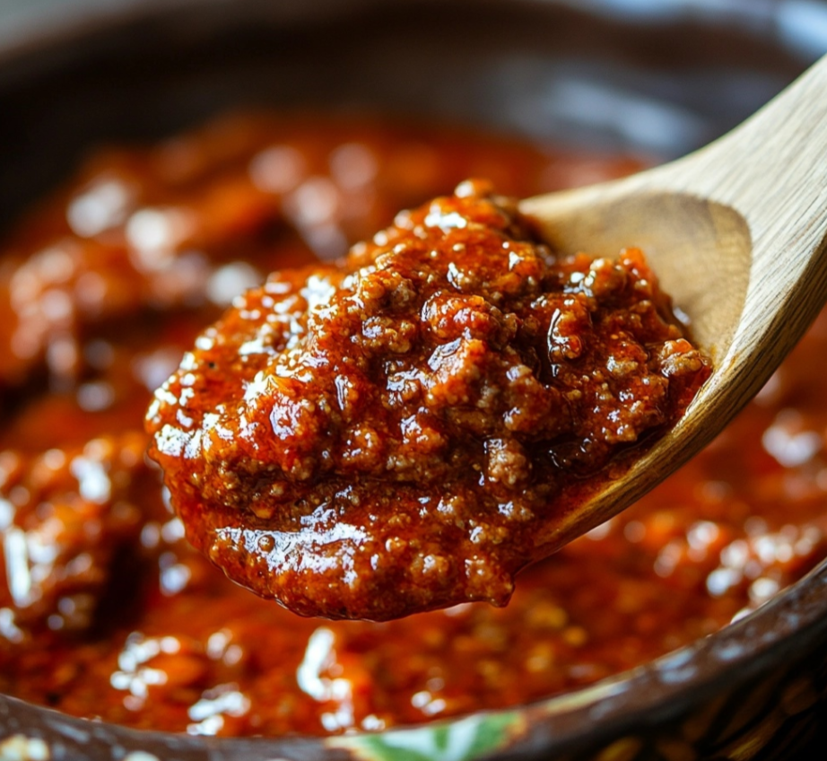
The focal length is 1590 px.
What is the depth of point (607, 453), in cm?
20.6
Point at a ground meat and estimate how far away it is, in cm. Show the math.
Position in the image: (412, 411)
Edges: (178, 510), (667, 303)
Apparent span = √((667 − 178)² + (510 − 303)²) = 531 px
True span ≈ 6.8 cm
Distance from the camera = focal length × true span ÷ apparent span = 1590 × 6.8 ÷ 531 = 20.4 cm
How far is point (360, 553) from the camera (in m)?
0.200
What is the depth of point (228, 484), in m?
0.203
